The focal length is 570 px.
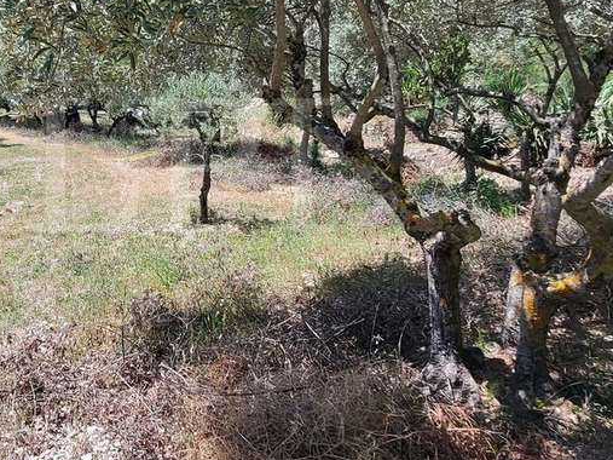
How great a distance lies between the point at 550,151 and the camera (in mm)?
4854

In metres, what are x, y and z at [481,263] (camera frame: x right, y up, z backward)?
(1.97, -0.35, -7.58)

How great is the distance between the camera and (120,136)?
25719 millimetres

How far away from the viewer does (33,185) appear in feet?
48.1

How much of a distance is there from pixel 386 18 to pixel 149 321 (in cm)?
346

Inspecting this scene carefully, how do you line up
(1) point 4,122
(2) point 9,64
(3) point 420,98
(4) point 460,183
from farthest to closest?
(1) point 4,122 > (4) point 460,183 > (3) point 420,98 > (2) point 9,64

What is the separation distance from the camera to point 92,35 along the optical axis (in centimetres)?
350

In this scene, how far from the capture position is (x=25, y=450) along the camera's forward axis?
3967 mm

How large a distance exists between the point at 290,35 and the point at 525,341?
119 inches

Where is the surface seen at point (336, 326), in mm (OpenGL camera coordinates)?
(195, -817, -5302)

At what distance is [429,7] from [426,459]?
6413mm

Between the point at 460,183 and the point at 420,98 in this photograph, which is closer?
the point at 420,98

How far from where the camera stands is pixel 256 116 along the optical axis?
74.4ft

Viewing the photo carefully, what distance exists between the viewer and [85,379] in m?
4.61

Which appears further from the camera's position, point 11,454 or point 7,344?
point 7,344

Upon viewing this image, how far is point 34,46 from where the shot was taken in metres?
4.03

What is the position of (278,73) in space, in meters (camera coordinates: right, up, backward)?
(-0.24, 1.20, -4.32)

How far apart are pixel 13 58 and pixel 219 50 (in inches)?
75.3

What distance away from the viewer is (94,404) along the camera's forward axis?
4372 millimetres

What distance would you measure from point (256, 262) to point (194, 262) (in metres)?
0.92

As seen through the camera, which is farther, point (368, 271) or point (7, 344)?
point (368, 271)

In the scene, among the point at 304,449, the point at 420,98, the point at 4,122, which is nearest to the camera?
the point at 304,449

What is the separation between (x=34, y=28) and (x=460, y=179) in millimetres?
11978
